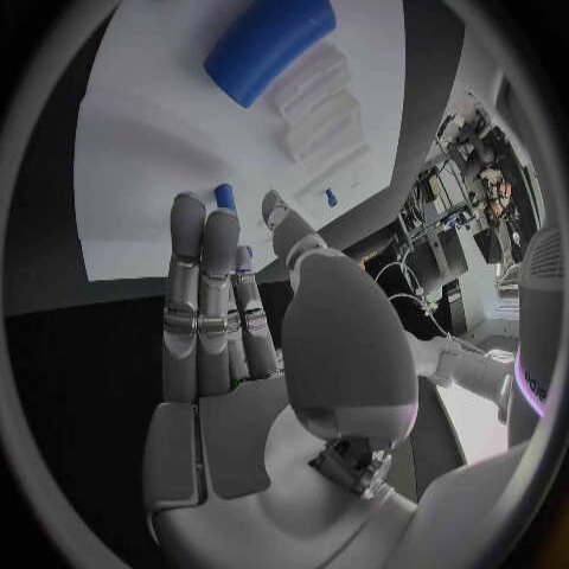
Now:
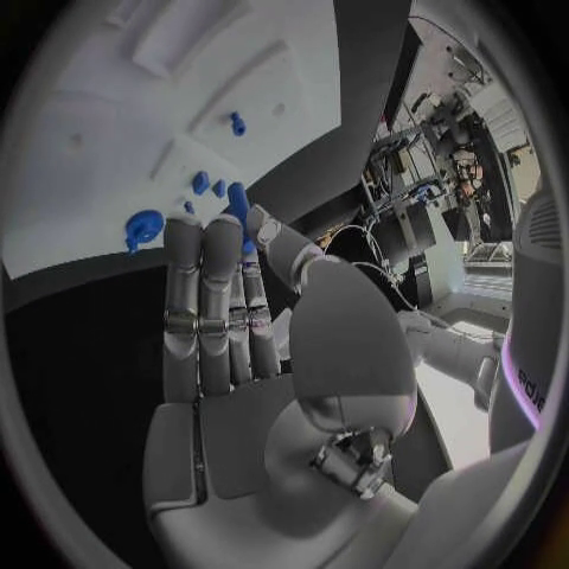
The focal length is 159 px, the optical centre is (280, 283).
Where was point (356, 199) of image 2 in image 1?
[390, 230]
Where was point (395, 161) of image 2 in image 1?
[426, 189]
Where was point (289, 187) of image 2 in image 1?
[343, 229]
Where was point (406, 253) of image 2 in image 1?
[439, 280]
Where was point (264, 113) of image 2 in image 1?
[345, 185]
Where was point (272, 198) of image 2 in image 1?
[327, 237]
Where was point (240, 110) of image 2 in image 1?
[331, 184]
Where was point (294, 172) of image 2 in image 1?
[349, 218]
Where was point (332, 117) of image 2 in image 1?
[385, 181]
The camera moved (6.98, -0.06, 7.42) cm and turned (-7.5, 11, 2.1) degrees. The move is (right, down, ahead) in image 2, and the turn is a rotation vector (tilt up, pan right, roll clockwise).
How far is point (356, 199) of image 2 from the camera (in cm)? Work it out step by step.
In image 1: (390, 230)
Lens distortion: too large to triangulate
Depth ~ 117.8 cm
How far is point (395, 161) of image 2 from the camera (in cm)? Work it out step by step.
In image 1: (426, 189)
Lens distortion: too large to triangulate
Depth ~ 92.9 cm
